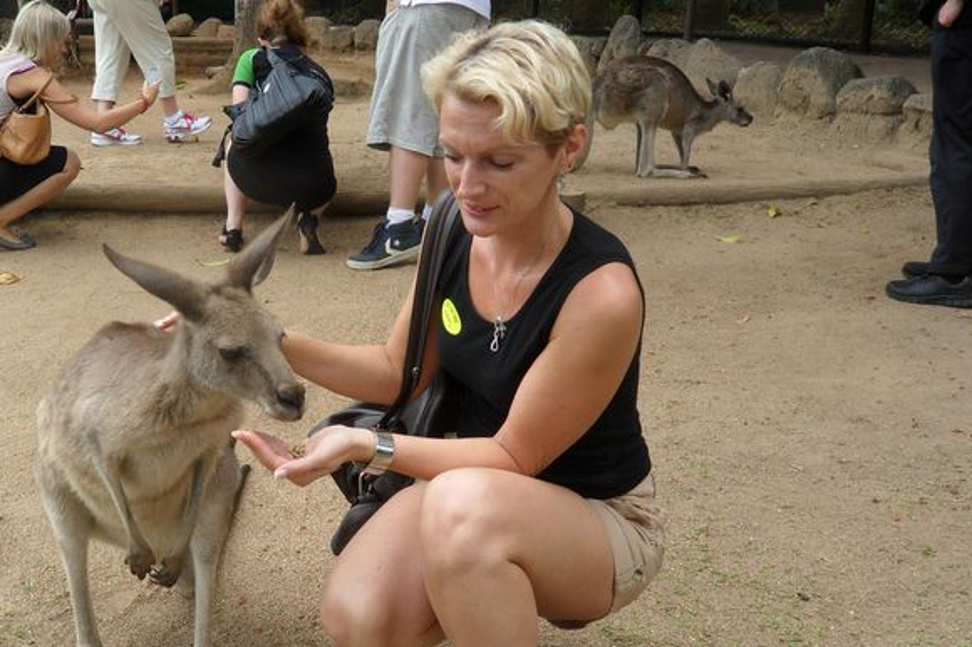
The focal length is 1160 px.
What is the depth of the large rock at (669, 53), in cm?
857.0
